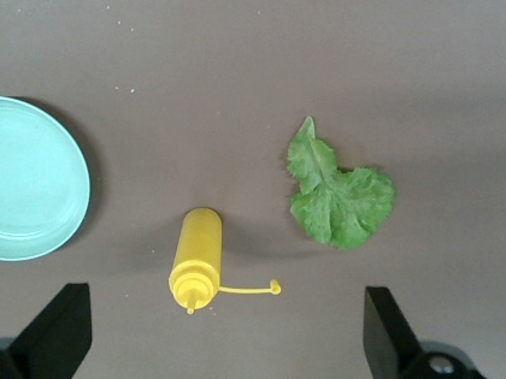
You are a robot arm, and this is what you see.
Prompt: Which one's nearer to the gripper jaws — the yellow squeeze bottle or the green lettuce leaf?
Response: The yellow squeeze bottle is nearest.

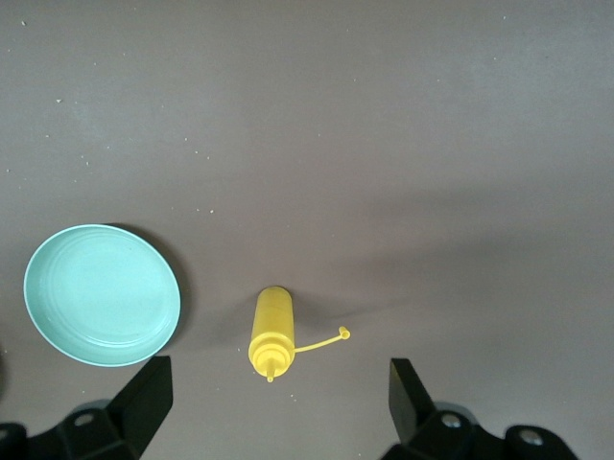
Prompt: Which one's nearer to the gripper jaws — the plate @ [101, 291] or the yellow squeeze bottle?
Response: The yellow squeeze bottle is nearest.

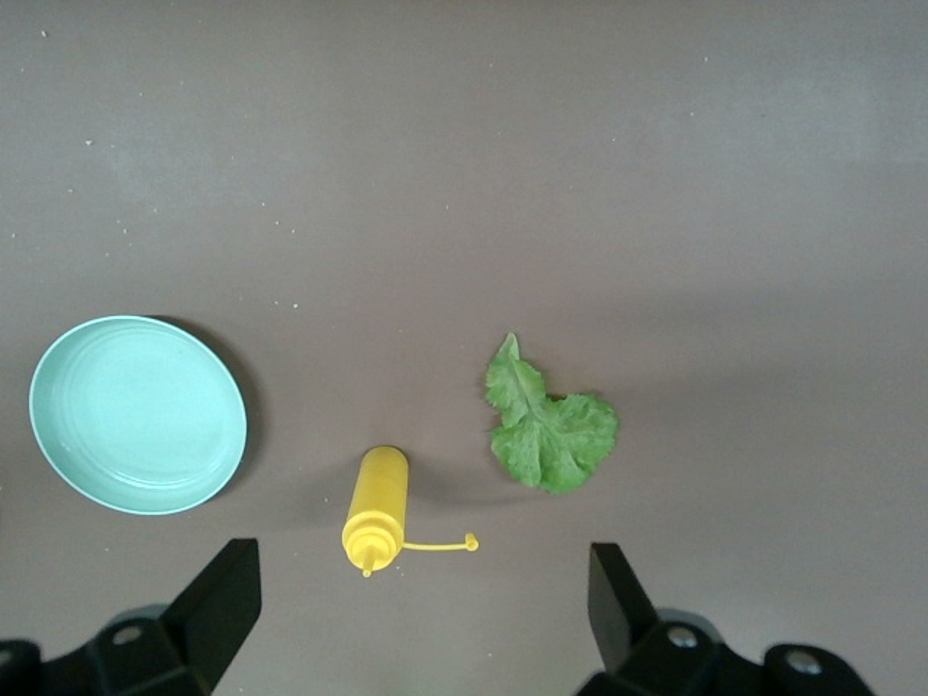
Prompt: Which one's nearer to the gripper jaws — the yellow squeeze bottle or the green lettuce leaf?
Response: The yellow squeeze bottle is nearest.

